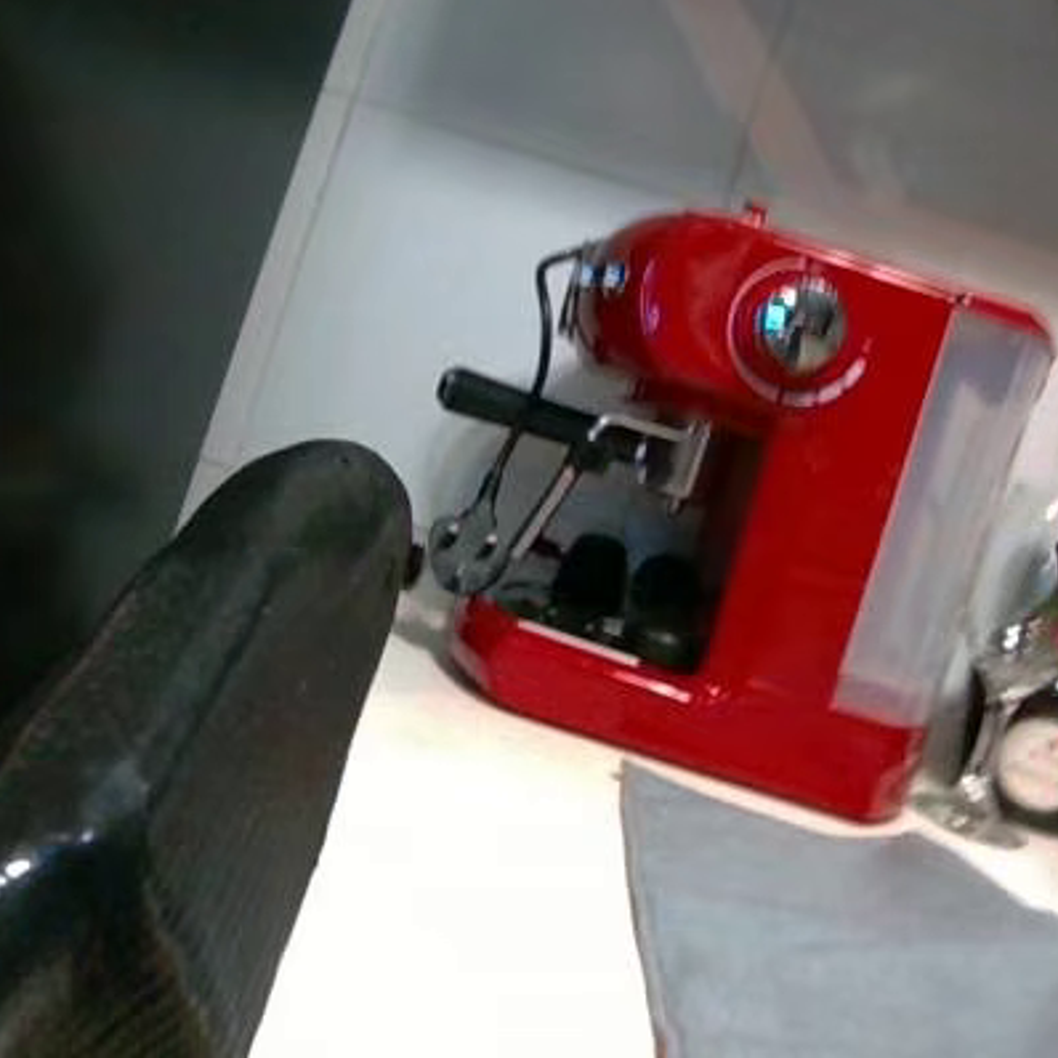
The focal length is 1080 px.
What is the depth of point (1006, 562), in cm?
66.1
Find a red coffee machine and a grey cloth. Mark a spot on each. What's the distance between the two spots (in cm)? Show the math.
Red coffee machine: at (748, 447), depth ≈ 58.0 cm
Grey cloth: at (881, 952), depth ≈ 34.6 cm
Gap across the image ≈ 15.7 cm
Depth gap = 58.0 − 34.6 = 23.4 cm
Straight-line distance = √(gap across the image² + depth gap²) = √(15.7² + 23.4²) = 28.2 cm
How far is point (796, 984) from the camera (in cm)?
30.9
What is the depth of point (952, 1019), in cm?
30.5
